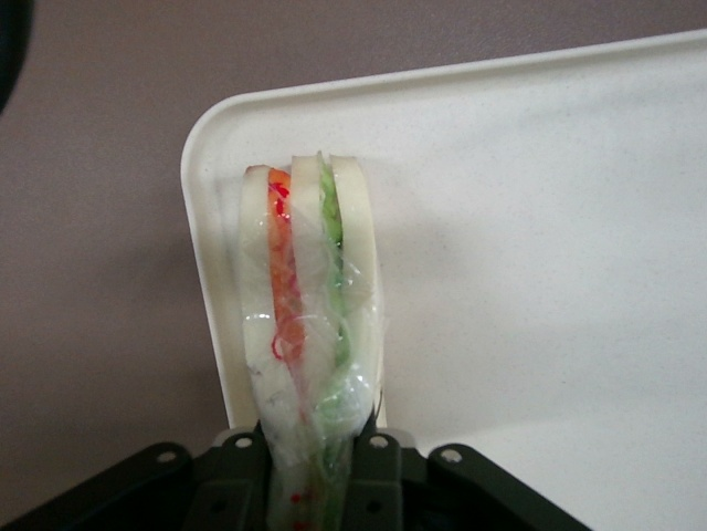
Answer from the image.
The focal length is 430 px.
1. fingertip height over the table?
4.9 centimetres
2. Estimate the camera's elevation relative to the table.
19.6 centimetres
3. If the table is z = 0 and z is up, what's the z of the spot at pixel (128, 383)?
0.0 centimetres
